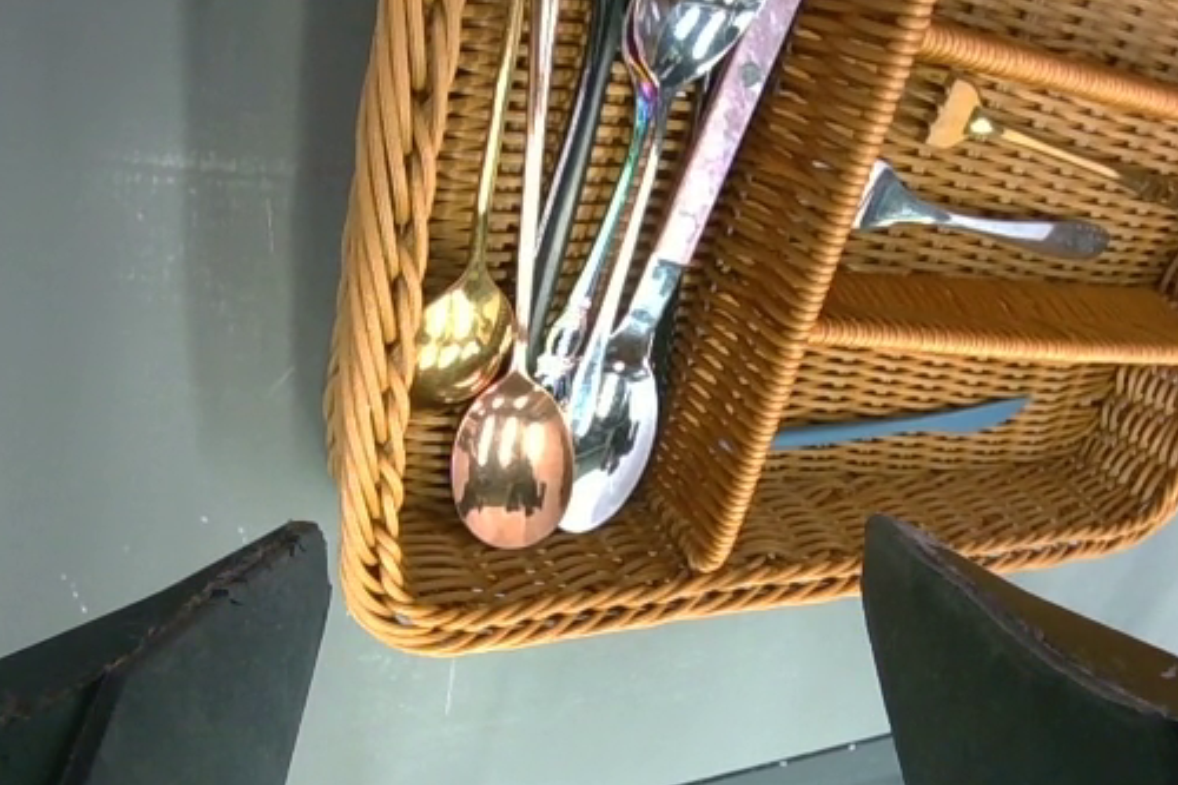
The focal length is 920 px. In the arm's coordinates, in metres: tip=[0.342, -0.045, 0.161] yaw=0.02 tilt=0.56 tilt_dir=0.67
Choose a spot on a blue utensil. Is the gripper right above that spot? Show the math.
Blue utensil: at (967, 420)
Where the gripper would land: (425, 330)
Error right in the picture: about 0.253 m
Error up in the picture: about -0.118 m
Picture right, in the arm's axes = (cos(yaw), sin(yaw)) = (cos(0.02), sin(0.02)) = (1.000, 0.020)
Picture up, in the arm's axes = (-sin(yaw), cos(yaw)) = (-0.020, 1.000)
Move = error right * picture right + error up * picture up = 0.253 * (1.000, 0.020) + (-0.118) * (-0.020, 1.000) = (0.255, -0.113) m
Target = tip + move = (0.342, -0.045) + (0.255, -0.113) = (0.597, -0.158) m
Length of the move = sqrt(0.255^2 + (-0.113)^2) = 0.279 m
Lined up (within 0.02 m)? 0.279 >= 0.02, so no
